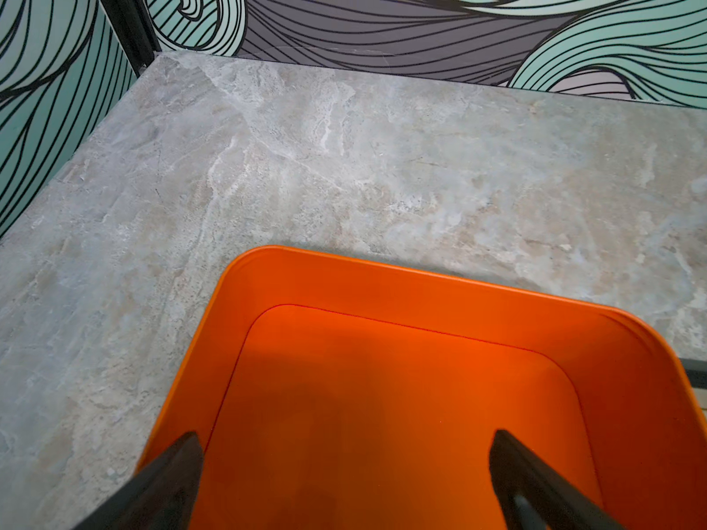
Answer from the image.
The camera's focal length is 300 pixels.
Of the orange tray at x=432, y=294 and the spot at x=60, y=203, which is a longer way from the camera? The spot at x=60, y=203.
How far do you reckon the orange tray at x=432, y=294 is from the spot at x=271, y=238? ~120 mm.
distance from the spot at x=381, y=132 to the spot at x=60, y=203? ~259 mm.
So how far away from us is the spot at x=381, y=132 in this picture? ~283 mm.
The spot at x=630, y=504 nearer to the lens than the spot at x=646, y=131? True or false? True.
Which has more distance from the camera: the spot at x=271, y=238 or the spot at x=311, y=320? The spot at x=271, y=238.
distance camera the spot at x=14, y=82 ~241 mm.
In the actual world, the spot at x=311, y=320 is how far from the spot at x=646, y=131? ~389 mm.
